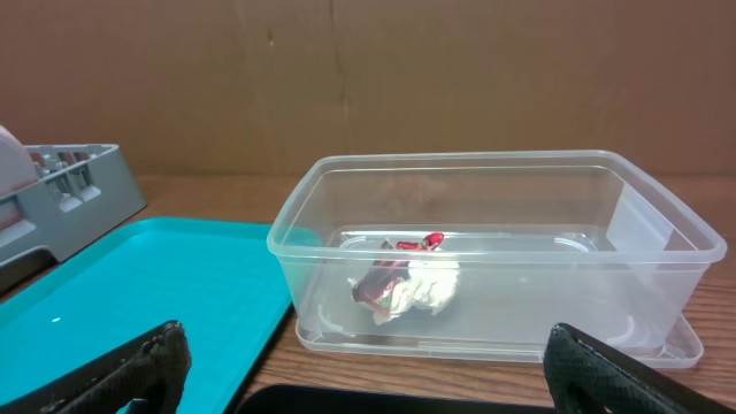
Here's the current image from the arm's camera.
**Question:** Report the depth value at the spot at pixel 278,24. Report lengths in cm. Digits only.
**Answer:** 55.4

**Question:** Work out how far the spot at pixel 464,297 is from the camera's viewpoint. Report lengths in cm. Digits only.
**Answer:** 28.2

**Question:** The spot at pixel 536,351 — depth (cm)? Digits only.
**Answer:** 29.7

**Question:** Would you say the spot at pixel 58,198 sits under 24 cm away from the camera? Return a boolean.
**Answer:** false

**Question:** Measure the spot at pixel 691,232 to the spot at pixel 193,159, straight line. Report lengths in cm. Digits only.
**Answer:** 72.3

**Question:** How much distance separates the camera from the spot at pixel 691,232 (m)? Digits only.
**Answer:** 0.261

